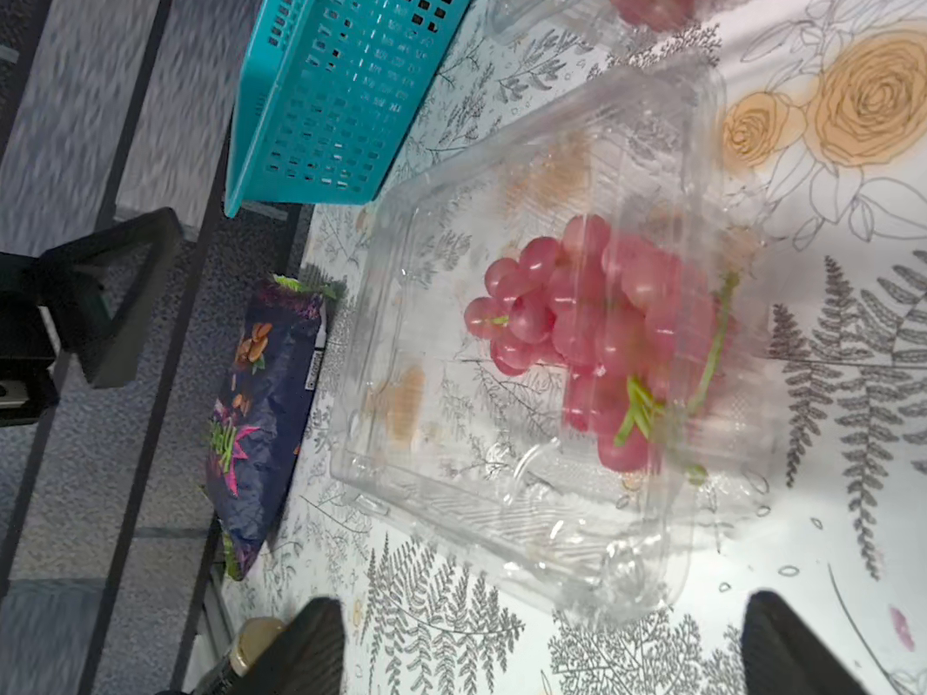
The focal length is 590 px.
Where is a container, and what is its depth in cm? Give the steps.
Location: (466, 455)
Edge pixels: (496, 134), (593, 617)
Size in the image = √((593 - 496)² + (617 - 134)²) = 493 px
Physical size ≈ 24.1 cm
Depth = focal length · physical size / size in the image = 590 · 24.1 / 493 = 28.8 cm
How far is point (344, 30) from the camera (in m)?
0.395
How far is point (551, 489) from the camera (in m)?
0.243
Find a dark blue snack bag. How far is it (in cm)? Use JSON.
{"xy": [263, 404], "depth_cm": 50.4}
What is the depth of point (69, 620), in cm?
60.8
